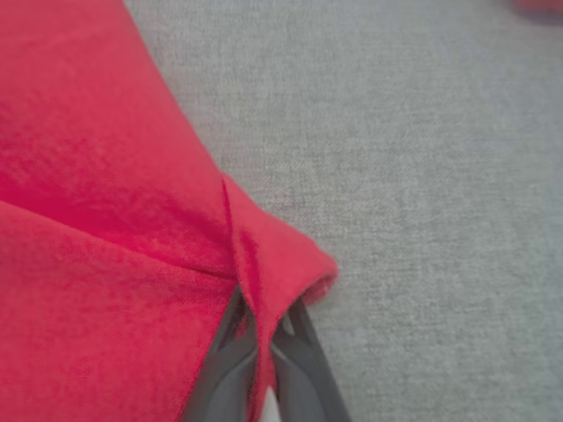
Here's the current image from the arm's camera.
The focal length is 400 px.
Question: What distance separates pixel (394,145) from the camera? Measure in mm. Answer in JSON.
Answer: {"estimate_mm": 121}

Question: Guess how far pixel (496,198) is from the lens. Measure in mm. Answer in JSON.
Answer: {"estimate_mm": 113}

Question: closer one? pixel (224,403) / pixel (91,385)
Answer in JSON.
Answer: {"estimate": "pixel (224,403)"}

Question: Estimate the distance from the camera to pixel (167,213). Measure in mm. Answer in JSON.
Answer: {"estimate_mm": 100}

Question: Quick one: depth of pixel (146,4)? Measure in mm. Answer in JSON.
Answer: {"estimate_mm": 152}

Question: Pixel (496,198) to pixel (394,145), how far? Measure in mm. Answer in JSON.
Answer: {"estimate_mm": 31}

